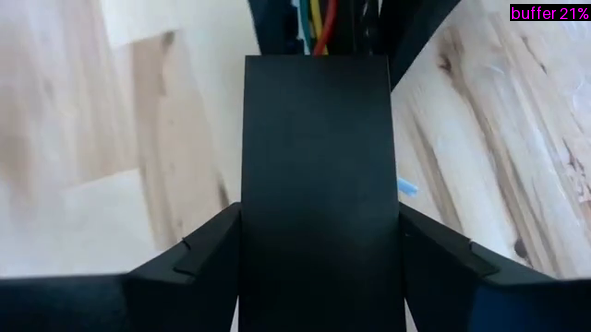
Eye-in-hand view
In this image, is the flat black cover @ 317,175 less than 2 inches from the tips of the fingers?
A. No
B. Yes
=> B. Yes
